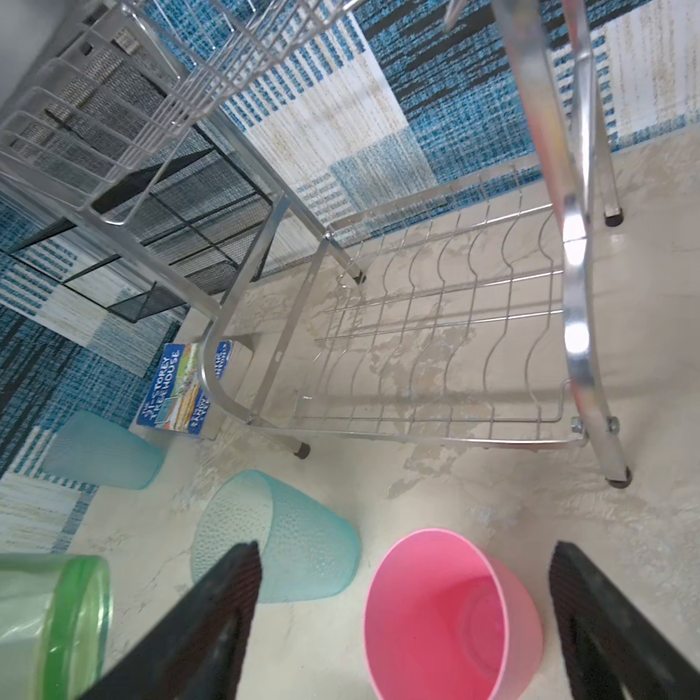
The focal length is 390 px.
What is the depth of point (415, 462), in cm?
35.8
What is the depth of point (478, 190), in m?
0.502
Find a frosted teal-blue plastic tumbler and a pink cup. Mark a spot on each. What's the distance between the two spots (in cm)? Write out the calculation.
Frosted teal-blue plastic tumbler: at (256, 508), depth ≈ 27.2 cm
Pink cup: at (451, 616), depth ≈ 27.4 cm
Offset across the image ≈ 15.2 cm
Depth offset = 27.4 - 27.2 = 0.2 cm
Total distance = √(offset across the image² + depth offset²) = √(15.2² + 0.2²) = 15.2 cm
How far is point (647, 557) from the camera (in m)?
0.242
